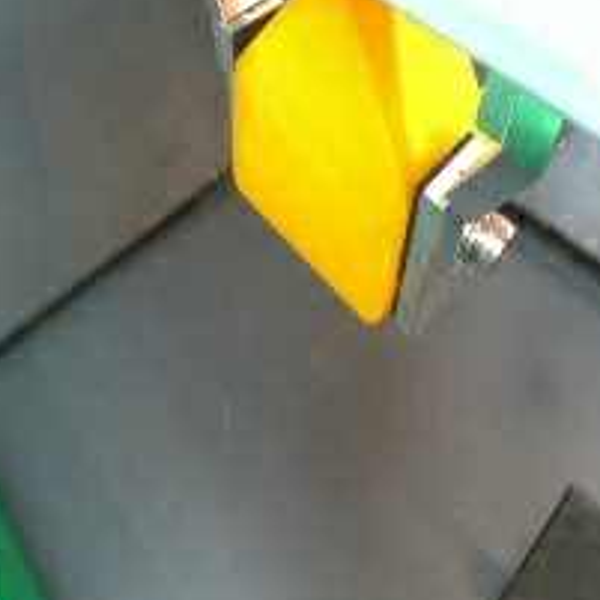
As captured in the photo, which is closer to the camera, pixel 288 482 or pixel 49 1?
pixel 288 482

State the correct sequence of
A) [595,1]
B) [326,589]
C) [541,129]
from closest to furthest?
[595,1] → [541,129] → [326,589]

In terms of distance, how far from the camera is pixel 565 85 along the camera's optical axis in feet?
0.207

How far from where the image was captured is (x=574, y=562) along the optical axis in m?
0.149

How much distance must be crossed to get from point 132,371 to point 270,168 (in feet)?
0.359

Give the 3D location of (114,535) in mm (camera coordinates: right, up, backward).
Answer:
(-71, -68, -176)

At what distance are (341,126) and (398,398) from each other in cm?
11.4

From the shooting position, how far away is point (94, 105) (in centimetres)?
23.2

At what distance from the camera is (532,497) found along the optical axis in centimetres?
18.7

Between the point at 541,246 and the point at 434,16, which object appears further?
the point at 541,246

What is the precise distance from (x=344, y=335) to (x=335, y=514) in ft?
0.219

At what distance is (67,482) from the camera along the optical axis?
7.35 inches

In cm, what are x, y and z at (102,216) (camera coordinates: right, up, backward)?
(-9.9, 3.1, -23.4)

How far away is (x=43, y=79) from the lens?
0.220 metres

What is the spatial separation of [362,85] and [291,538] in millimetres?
126

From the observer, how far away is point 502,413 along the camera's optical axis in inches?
8.10

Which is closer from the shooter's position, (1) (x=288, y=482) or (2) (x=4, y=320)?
(1) (x=288, y=482)

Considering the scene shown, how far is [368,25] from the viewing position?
0.114 metres

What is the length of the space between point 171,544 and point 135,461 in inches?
1.26

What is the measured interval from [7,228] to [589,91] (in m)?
0.227

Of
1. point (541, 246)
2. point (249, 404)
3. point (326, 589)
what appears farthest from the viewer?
point (541, 246)

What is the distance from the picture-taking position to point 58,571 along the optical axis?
170 mm

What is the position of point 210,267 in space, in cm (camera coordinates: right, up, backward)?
(-4.7, 1.3, -24.5)
